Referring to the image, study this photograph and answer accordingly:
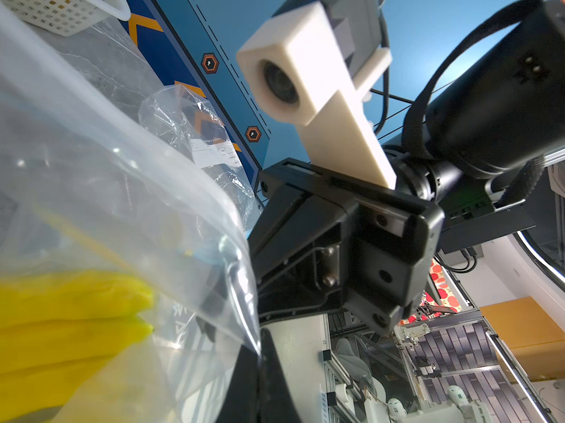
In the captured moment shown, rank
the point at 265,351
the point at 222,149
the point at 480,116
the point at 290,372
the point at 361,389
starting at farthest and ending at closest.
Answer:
the point at 361,389 > the point at 290,372 > the point at 222,149 > the point at 480,116 > the point at 265,351

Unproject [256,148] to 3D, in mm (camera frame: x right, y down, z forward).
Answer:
(-78, -174, 685)

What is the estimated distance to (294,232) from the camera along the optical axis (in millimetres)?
125

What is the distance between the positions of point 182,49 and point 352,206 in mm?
645

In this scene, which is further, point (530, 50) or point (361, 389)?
point (361, 389)

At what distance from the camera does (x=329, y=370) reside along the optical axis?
774 millimetres

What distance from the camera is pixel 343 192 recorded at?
0.132m

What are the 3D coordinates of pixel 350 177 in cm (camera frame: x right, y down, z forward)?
(3.8, -1.9, 14.1)

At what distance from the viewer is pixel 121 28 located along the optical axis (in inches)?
18.80

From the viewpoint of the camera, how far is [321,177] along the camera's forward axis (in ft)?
0.480

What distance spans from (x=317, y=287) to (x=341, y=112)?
9.2cm

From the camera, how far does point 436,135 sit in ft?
0.528

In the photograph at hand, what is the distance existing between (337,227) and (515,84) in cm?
10.6

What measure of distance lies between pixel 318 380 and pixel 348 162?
2.363 feet

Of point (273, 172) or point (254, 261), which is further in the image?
point (273, 172)

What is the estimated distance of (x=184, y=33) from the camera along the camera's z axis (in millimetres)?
547

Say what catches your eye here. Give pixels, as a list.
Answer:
- bag (82, 190)

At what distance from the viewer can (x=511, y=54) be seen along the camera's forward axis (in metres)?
0.125
